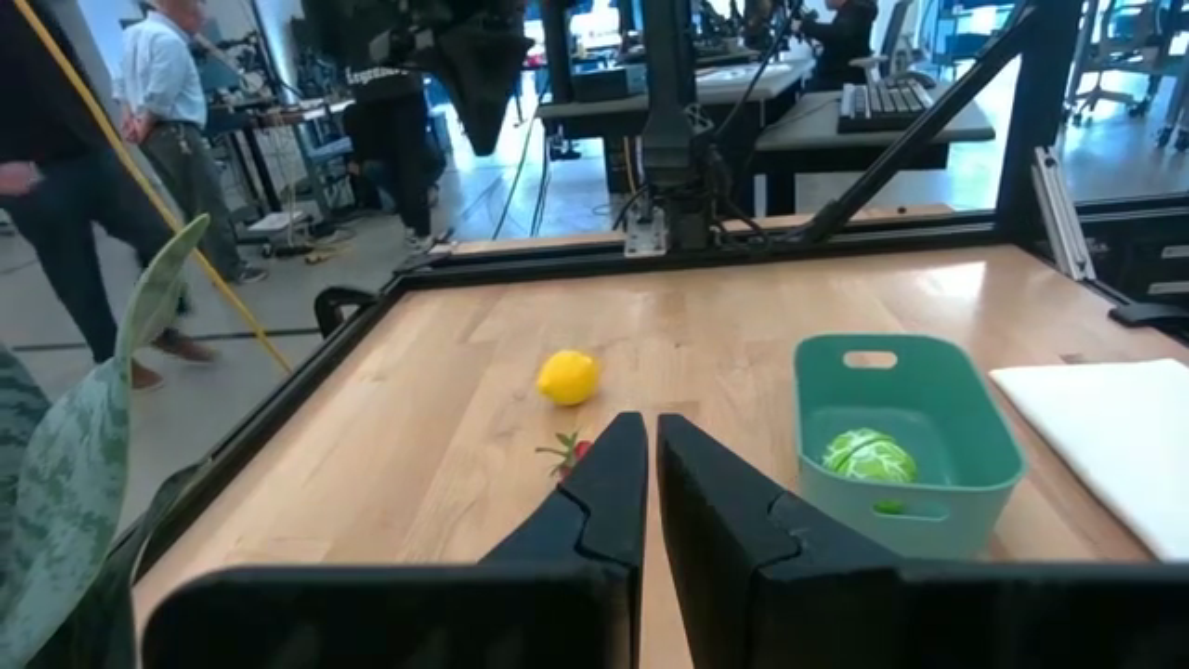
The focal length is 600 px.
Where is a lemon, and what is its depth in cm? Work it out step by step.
Pixel: (567, 380)
Edge pixels: (543, 365), (594, 390)
Size in the image = sqrt((594 - 543)**2 + (390 - 365)**2) = 57 px
Real size ~ 4.5 cm
Distance from the camera = focal length * real size / size in the image = 600 * 4.5 / 57 = 47.4 cm
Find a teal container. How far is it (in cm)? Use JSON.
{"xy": [894, 383], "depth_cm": 40.9}
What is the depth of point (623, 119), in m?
1.10
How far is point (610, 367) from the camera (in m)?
0.53
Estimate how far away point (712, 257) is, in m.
0.70
